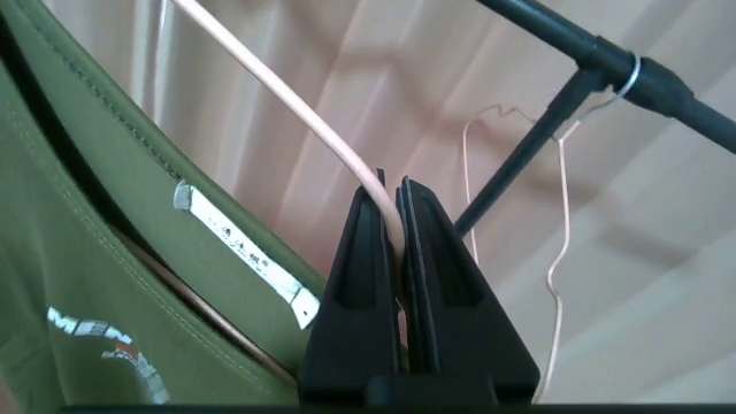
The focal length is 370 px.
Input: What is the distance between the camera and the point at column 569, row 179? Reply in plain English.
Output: Around 61.7 centimeters.
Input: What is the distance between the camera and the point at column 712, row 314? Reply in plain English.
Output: Around 63.4 centimeters.
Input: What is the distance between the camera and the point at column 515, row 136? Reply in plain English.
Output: Around 58.4 centimeters.
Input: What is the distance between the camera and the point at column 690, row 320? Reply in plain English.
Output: Around 65.9 centimeters.
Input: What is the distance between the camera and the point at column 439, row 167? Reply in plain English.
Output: Around 65.4 centimeters.
